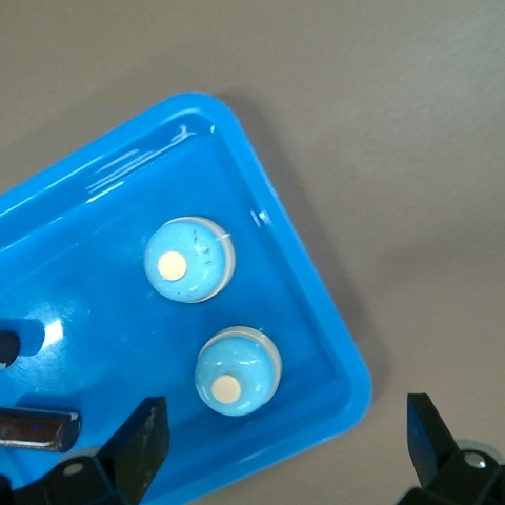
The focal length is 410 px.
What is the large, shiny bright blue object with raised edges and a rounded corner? It is a blue plastic tray.
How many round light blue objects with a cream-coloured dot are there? There are two of them.
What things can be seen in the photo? A blue tray, round light blue objects with pale dots, dark cylindrical objects, black gripper fingers and a grey-beige surface.
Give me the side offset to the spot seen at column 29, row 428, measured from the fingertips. Left 8.0 inches
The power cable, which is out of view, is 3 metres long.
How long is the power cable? The power cable is 3 metres long.
